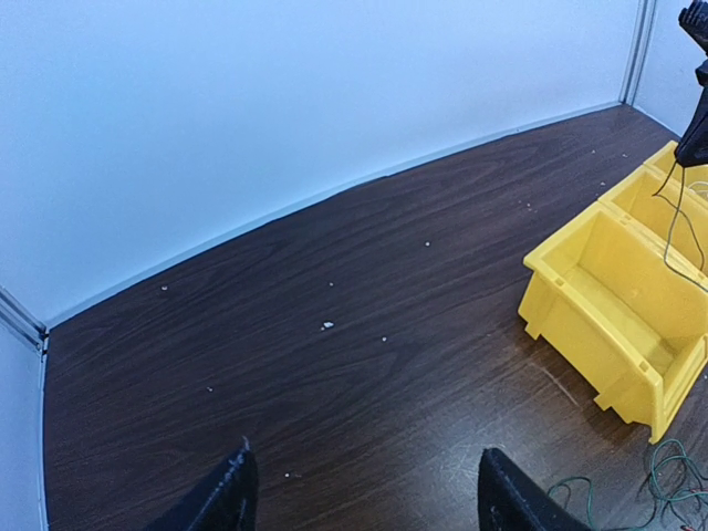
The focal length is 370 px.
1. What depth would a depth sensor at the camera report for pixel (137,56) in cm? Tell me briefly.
About 27.6 cm from the camera.
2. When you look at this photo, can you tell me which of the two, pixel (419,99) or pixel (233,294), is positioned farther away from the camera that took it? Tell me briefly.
Probably pixel (419,99).
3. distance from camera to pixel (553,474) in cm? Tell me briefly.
Approximately 23.2 cm.
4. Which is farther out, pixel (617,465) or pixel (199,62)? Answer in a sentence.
Pixel (199,62) is further.
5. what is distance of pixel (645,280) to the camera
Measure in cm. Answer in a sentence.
Pixel (645,280) sits about 27.6 cm away.
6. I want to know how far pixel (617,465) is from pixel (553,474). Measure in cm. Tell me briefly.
Approximately 5.9 cm.
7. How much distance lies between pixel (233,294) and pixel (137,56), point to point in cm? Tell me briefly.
About 27.2 cm.
